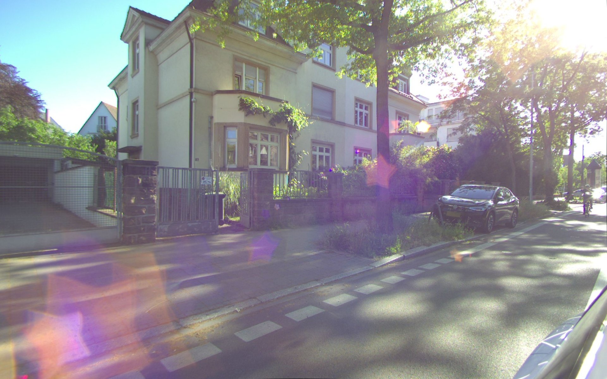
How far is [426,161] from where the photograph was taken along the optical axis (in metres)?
20.9

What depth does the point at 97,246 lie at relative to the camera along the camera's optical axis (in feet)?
21.7

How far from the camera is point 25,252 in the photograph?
5.92 metres

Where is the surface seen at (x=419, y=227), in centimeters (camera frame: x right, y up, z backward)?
(331, -110, -861)

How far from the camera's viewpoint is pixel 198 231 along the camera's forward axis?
8.14 meters

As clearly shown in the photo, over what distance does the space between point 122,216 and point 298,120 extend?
366 inches

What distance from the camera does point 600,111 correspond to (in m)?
29.6

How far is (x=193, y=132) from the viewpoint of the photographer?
43.1 feet

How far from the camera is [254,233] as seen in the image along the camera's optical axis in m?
8.42

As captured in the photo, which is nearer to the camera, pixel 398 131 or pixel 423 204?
pixel 423 204

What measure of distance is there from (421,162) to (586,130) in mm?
24876

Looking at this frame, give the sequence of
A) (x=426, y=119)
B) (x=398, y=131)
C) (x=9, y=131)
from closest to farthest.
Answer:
(x=398, y=131) < (x=9, y=131) < (x=426, y=119)

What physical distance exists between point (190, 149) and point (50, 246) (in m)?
7.53

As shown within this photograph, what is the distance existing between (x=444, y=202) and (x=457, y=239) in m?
2.85

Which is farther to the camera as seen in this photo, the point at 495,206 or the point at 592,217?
the point at 592,217

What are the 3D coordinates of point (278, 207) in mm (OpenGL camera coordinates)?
(-667, -662, -9711)

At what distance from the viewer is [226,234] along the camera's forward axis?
8.18 m

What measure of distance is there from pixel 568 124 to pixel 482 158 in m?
13.9

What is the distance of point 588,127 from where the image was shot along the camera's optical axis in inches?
1262

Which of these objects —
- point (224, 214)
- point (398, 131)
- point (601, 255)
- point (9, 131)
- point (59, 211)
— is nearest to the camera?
point (601, 255)

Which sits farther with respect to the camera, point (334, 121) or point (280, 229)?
point (334, 121)

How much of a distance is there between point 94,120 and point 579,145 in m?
66.9

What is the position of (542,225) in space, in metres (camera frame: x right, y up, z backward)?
(9.75, -1.53, -12.58)
